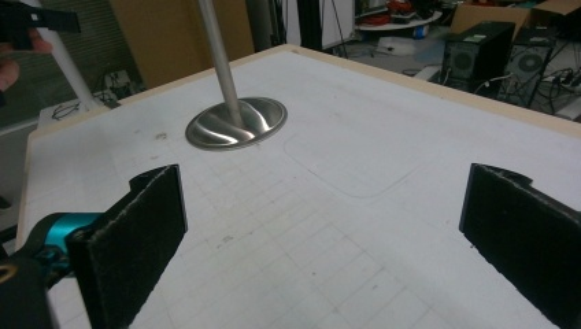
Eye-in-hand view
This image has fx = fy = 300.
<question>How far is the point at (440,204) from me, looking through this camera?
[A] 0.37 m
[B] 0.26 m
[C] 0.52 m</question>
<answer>[B] 0.26 m</answer>
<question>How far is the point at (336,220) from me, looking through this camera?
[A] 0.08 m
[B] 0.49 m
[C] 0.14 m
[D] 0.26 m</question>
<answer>[D] 0.26 m</answer>
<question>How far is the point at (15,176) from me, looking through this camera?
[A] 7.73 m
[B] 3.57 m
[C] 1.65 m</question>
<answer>[C] 1.65 m</answer>
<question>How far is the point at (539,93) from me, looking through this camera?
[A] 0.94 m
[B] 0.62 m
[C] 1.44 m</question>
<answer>[C] 1.44 m</answer>
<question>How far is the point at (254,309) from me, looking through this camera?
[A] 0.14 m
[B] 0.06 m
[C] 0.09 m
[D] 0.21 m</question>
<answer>[D] 0.21 m</answer>
